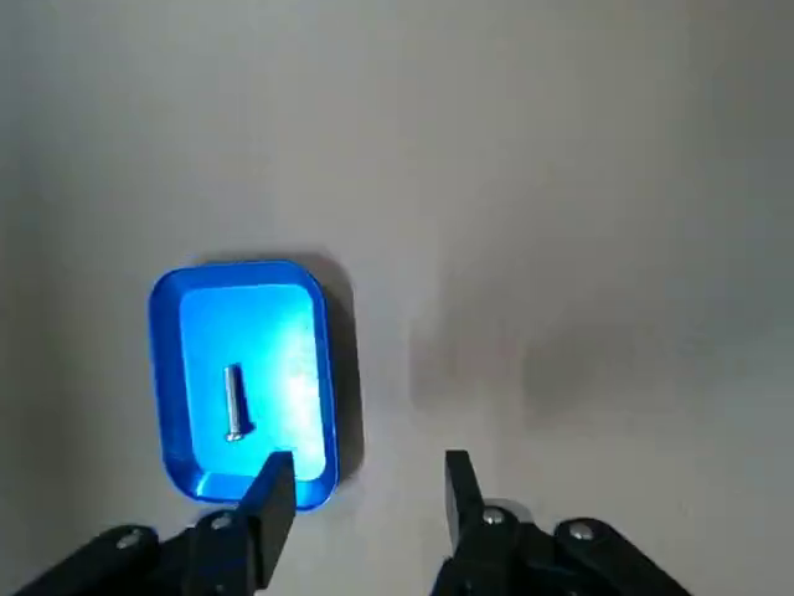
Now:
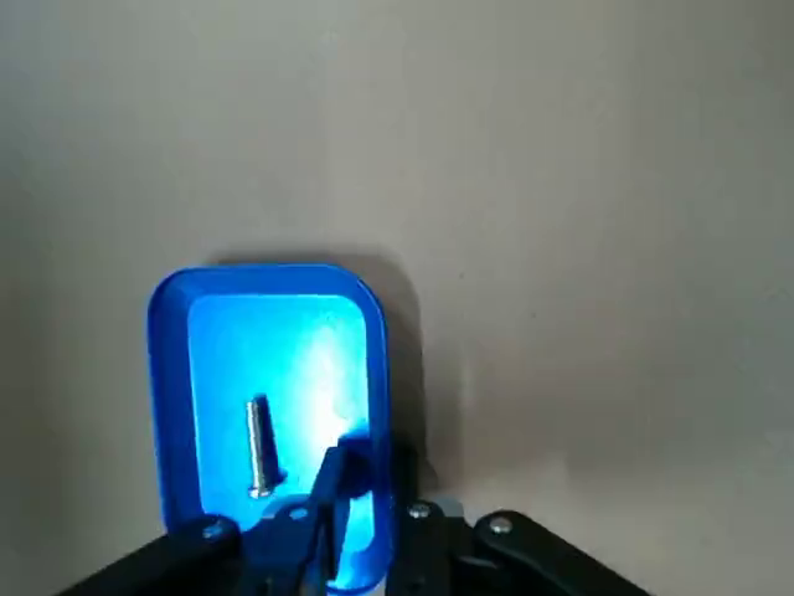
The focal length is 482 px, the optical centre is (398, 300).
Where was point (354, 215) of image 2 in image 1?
[303, 223]
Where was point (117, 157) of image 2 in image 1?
[119, 177]
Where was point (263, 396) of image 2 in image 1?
[238, 365]
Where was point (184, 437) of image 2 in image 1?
[175, 396]
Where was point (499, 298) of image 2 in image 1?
[408, 283]
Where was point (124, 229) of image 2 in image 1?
[125, 234]
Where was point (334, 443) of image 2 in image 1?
[291, 396]
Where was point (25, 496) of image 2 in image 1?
[43, 454]
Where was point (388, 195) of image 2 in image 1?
[328, 208]
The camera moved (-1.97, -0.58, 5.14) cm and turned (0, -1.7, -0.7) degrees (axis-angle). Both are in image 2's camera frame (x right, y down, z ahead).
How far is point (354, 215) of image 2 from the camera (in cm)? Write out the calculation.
Same point in image 1: (303, 223)
Lens distortion: small
Corrected for the turn = (303, 223) rotated by (0, 1.7, 0.7) degrees = (319, 222)
Parallax in x = 319 - 354 = -35 px
Pixels from centre = 319 - 398 = -79 px
Depth = (focal length × move right - pixels from centre × move ahead) / parallax = (482 × (-1.97) - (-79) × 5.14) / (-35) = (-949.54 - (-406.06)) / (-35) = -543.48 / (-35) = 15.5 cm
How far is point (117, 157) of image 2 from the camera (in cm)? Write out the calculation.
Same point in image 1: (119, 177)
Lens distortion: small
Corrected for the turn = (119, 177) rotated by (0, 1.7, 0.7) degrees = (139, 176)
Parallax in x = 139 - 117 = 22 px
Pixels from centre = 139 - 398 = -259 px
Depth = (focal length × move right - pixels from centre × move ahead) / parallax = (482 × (-1.97) - (-259) × 5.14) / 22 = (-949.54 - (-1331.26)) / 22 = 381.72 / 22 = 17.4 cm
